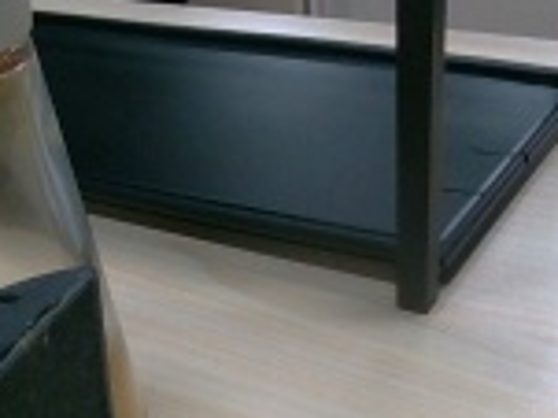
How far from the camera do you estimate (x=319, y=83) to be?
456mm

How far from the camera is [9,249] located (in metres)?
0.159

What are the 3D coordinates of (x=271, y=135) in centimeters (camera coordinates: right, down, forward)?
(-0.2, -3.5, 38.9)

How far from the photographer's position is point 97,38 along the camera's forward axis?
0.559 meters

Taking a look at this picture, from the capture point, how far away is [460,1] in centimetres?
157.9

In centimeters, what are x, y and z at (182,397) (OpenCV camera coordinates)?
(-2.7, 5.5, 23.9)

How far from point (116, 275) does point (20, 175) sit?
149mm

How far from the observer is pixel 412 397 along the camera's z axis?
23.2 cm

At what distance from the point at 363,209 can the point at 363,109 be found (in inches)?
4.49

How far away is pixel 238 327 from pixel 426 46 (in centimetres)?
11.0

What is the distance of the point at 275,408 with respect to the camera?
231 millimetres

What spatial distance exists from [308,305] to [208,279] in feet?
0.136

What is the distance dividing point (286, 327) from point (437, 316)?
0.051 meters

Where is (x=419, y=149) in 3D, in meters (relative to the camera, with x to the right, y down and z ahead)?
(0.044, -0.018, 0.249)

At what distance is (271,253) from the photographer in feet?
1.025

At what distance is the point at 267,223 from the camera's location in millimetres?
305

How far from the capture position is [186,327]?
27.0 cm

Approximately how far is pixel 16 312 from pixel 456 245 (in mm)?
225
